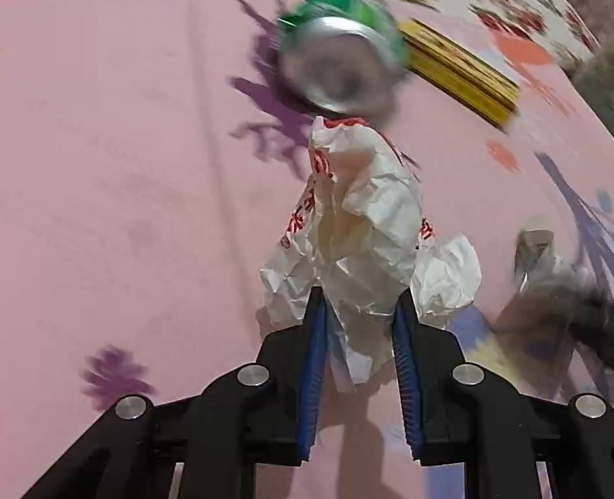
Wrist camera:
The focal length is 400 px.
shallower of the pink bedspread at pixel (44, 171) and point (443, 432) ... Point (443, 432)
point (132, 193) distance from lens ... 0.173 m
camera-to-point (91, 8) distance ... 0.232 m
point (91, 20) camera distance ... 0.225 m
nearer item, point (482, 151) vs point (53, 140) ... Point (53, 140)
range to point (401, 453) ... 0.154 m
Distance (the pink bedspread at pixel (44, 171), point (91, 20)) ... 0.143 m
